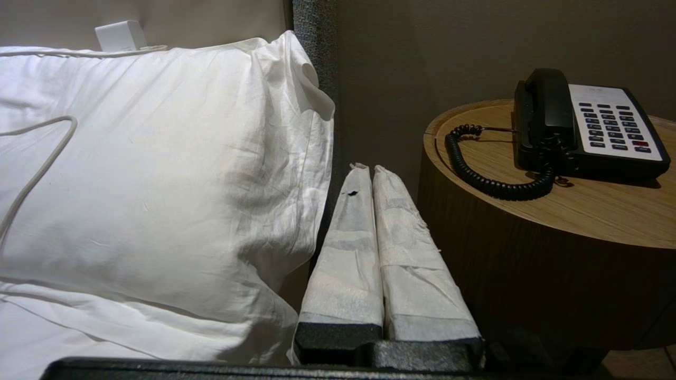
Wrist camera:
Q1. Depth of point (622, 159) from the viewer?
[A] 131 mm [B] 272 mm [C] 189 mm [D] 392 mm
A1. D

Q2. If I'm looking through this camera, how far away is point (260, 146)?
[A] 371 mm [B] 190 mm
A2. A

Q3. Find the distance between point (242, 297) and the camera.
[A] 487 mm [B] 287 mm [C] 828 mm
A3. B

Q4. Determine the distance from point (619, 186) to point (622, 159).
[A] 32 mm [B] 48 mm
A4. A

